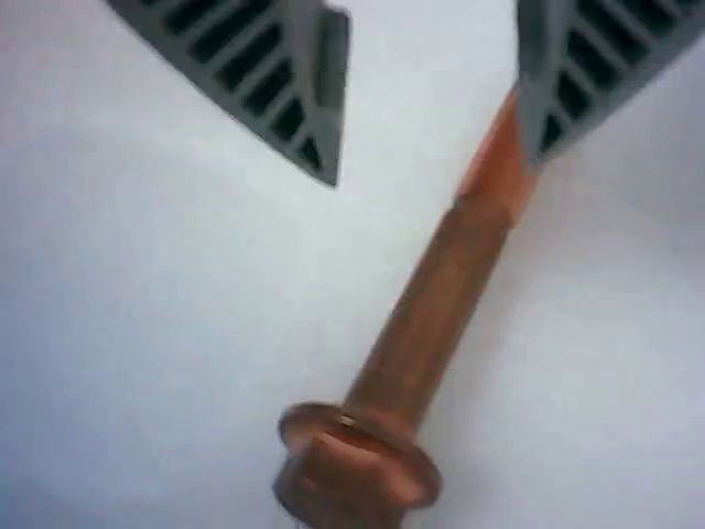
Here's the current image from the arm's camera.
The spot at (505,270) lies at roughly 0.172 m from the camera.
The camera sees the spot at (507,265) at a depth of 0.171 m.
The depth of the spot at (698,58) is 0.137 m.
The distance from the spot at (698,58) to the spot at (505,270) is 0.081 m.
